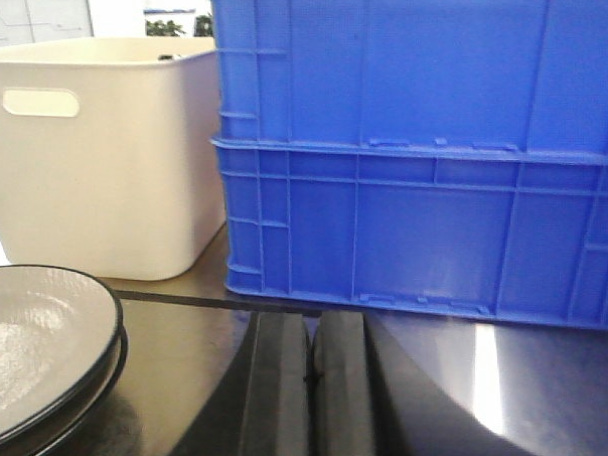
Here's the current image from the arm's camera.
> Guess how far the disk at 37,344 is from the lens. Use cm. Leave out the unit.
36.1
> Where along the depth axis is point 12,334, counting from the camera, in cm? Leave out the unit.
37.3
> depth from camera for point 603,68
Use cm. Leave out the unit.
37.5
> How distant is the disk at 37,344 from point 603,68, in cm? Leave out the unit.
46.3
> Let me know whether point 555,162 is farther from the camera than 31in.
No
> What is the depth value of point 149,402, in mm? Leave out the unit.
376
